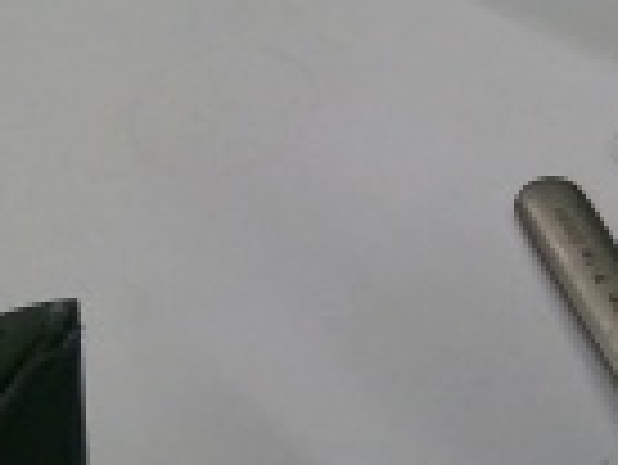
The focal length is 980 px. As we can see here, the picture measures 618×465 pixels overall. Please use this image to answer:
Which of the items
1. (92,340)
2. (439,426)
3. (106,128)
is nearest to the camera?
(439,426)

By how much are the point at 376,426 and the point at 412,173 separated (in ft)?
0.181

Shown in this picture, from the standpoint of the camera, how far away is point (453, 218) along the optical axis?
0.176 metres

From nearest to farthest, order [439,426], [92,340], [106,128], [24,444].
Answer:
[24,444], [439,426], [92,340], [106,128]

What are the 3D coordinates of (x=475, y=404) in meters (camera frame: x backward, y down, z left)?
(-0.150, 0.027, -0.026)

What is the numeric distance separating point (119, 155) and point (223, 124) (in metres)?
0.022

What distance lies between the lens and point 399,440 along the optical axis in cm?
14.7

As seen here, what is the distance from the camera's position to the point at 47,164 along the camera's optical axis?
0.200 metres

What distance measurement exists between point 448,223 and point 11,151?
3.62 inches

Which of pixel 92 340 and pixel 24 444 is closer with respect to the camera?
pixel 24 444

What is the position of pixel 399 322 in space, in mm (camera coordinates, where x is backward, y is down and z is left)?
(-162, 15, -15)

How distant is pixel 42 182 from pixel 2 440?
129 millimetres

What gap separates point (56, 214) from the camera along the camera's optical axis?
19.0 cm

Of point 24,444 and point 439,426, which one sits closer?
point 24,444

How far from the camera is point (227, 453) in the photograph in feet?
0.491

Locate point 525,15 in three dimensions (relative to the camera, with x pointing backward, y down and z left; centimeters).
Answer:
(-21.3, -4.7, -4.7)

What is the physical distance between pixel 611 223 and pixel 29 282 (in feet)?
0.343

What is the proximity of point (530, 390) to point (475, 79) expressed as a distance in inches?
2.96

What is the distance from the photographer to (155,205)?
0.617 feet

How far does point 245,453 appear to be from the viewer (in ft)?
0.489

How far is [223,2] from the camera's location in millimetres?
231

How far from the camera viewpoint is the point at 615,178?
0.178m
